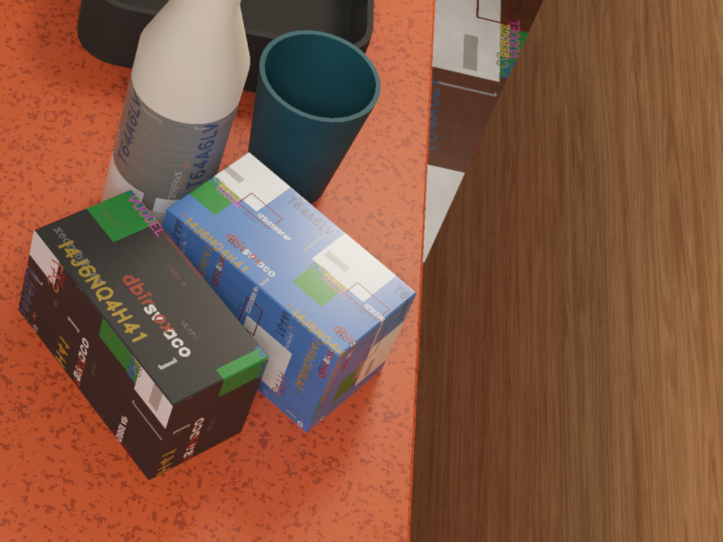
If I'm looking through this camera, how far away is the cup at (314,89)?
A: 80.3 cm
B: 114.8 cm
B

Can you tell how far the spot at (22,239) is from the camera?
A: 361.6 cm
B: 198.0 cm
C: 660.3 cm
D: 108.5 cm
D

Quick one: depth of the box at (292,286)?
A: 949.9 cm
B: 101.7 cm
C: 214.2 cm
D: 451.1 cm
B

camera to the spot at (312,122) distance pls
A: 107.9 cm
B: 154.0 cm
A

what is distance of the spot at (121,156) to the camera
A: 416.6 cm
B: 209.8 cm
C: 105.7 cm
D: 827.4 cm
C

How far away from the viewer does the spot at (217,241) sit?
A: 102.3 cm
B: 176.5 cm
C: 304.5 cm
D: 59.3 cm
A

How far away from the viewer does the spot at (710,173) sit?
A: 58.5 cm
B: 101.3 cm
B

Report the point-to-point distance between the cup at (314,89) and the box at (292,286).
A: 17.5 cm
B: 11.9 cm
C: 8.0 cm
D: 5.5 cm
A

